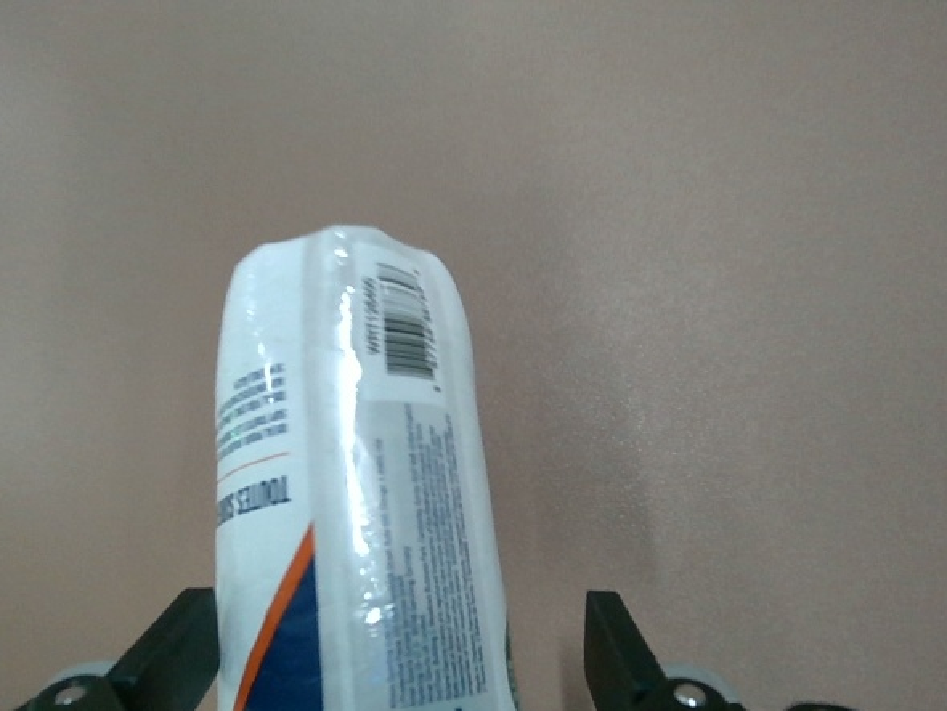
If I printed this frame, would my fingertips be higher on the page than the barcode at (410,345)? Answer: no
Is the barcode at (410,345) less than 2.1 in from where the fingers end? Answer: no
